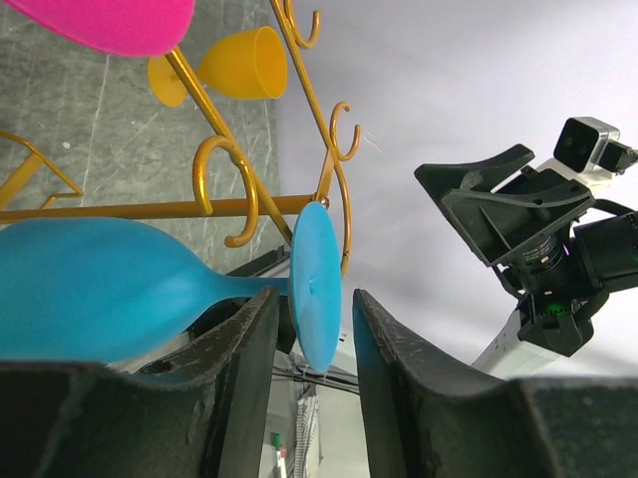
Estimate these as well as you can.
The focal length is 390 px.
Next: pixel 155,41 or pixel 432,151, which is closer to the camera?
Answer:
pixel 155,41
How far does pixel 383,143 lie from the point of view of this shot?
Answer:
80.4 cm
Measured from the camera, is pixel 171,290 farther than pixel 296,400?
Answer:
no
